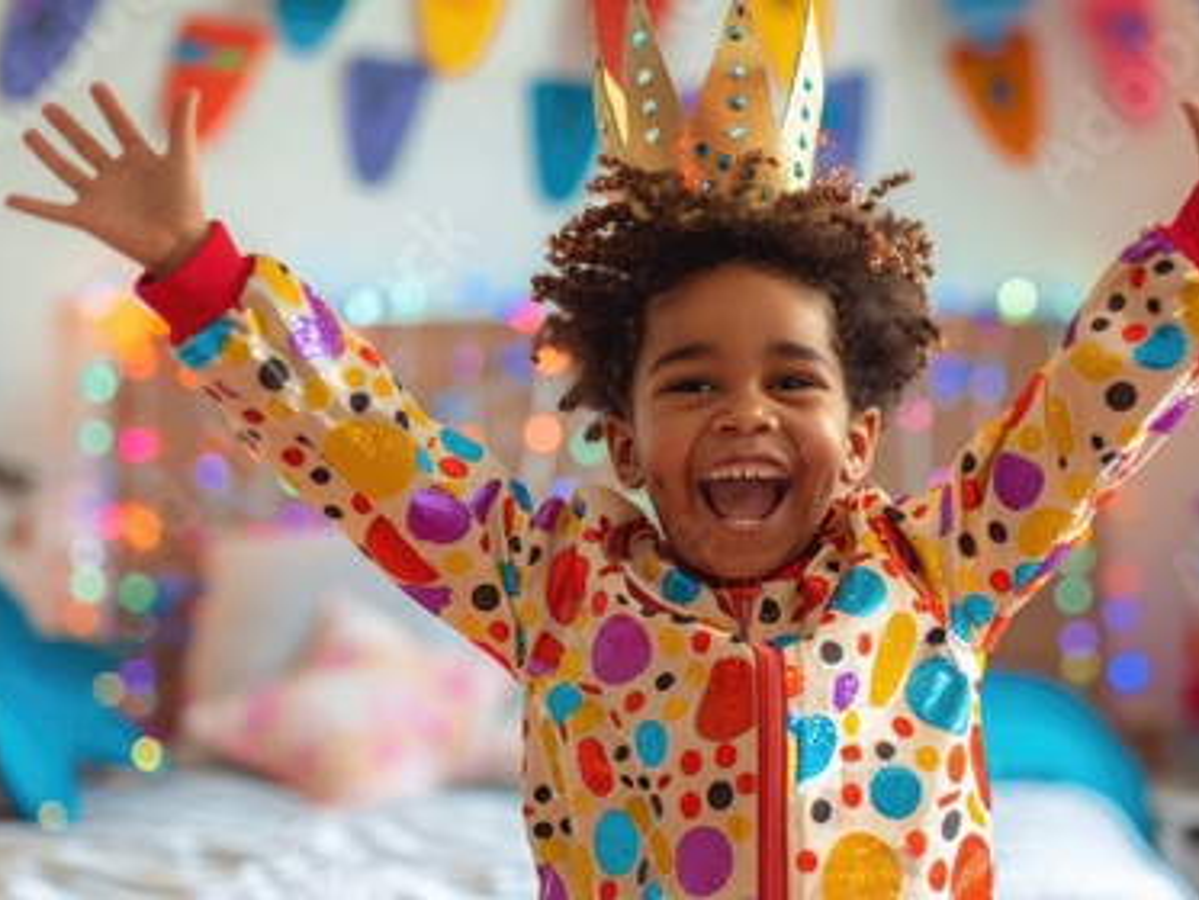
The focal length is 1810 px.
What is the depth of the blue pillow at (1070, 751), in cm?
291.2
